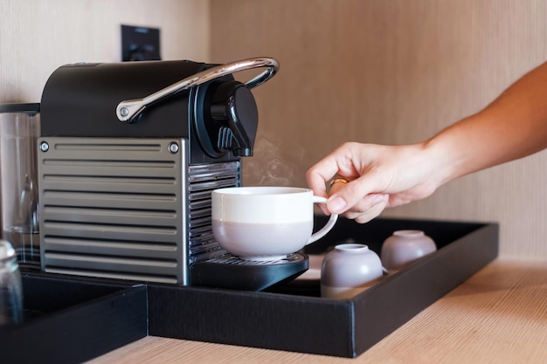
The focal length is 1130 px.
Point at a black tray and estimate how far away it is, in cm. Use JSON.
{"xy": [319, 314], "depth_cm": 105.1}
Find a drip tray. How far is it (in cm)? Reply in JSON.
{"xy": [246, 271], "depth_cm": 111.6}
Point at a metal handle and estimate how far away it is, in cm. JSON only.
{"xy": [195, 80], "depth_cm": 112.4}
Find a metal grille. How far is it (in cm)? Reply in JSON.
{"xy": [114, 209], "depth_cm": 118.6}
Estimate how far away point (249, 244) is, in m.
1.123
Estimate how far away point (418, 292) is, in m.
1.202
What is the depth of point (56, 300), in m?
1.165
